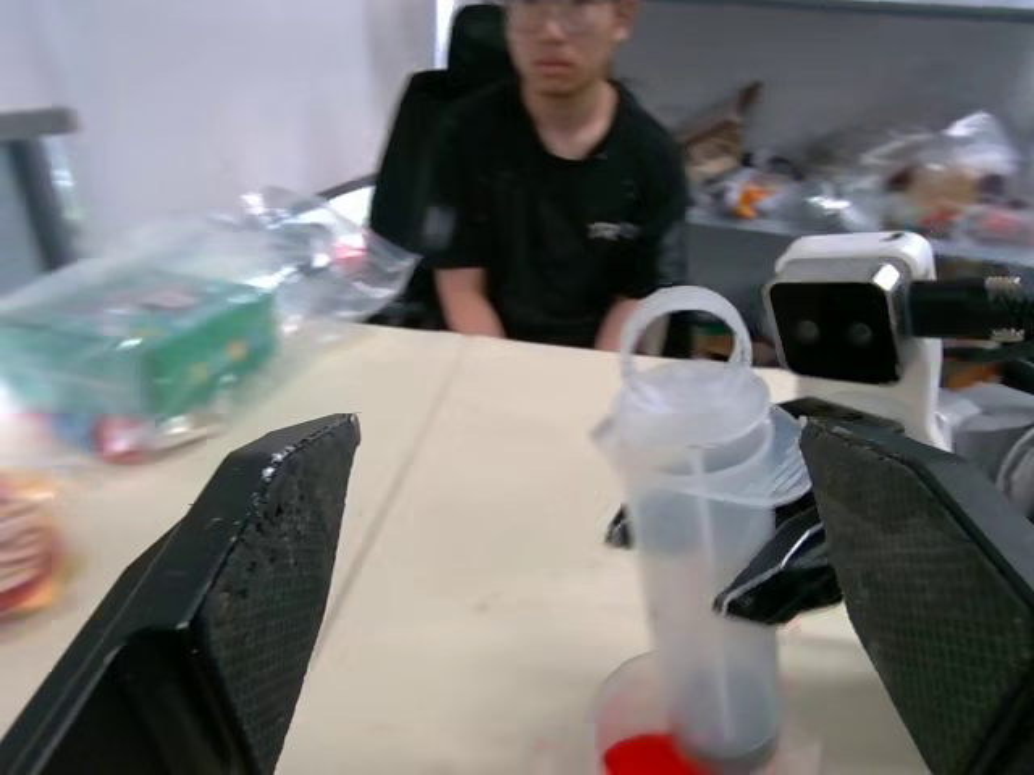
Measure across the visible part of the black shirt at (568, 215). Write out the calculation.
Real span ≈ 37.8 cm
Edge pixels: (429, 207), (683, 222)
Apparent span = sqrt((683 - 429)^2 + (222 - 207)^2) = 254 px
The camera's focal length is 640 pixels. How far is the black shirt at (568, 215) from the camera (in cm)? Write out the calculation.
Distance = focal length * real span / apparent span = 640 * 37.8 / 254 = 95.2 cm
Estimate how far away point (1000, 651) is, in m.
0.06
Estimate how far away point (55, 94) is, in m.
0.72
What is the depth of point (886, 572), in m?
0.08
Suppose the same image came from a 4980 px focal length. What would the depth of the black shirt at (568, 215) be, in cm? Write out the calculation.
Distance = focal length * real span / apparent span = 4980 * 37.8 / 254 = 741.1 cm
